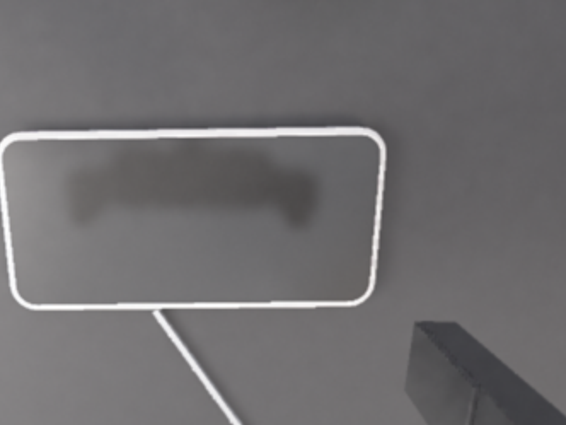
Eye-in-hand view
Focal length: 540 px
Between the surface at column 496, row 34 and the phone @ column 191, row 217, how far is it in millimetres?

126

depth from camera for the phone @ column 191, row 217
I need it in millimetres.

199

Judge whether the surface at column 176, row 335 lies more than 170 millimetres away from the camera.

yes

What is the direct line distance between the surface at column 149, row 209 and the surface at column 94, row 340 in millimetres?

64

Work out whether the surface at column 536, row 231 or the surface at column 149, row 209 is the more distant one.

surface at column 536, row 231

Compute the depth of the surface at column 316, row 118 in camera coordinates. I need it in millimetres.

207

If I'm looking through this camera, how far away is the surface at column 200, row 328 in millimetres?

218

